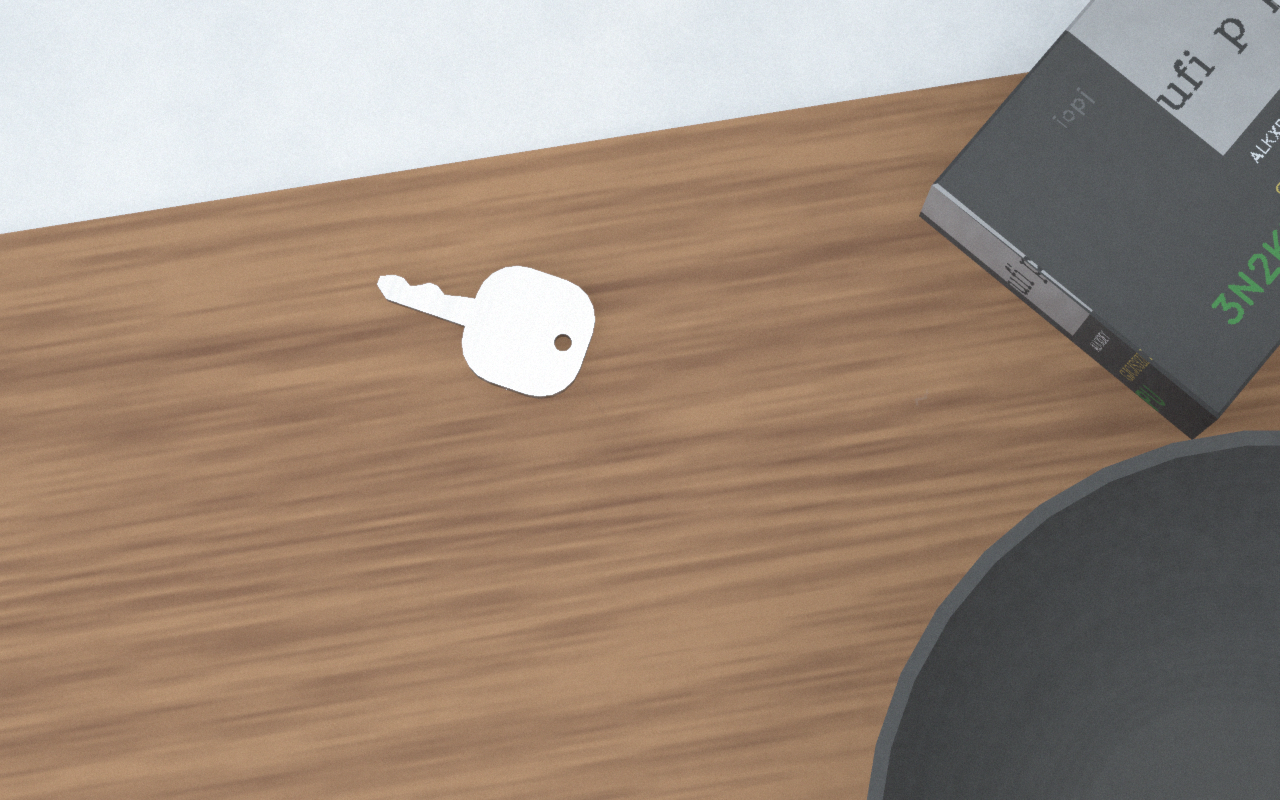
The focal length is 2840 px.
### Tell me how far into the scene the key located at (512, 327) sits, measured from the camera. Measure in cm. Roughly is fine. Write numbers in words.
Sixty-two centimetres

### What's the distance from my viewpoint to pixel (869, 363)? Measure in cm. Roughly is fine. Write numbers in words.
Sixty-two centimetres

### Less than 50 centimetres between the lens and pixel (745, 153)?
No

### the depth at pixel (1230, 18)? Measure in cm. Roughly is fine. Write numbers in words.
Sixty centimetres

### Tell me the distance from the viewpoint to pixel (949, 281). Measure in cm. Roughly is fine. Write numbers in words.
Sixty-two centimetres

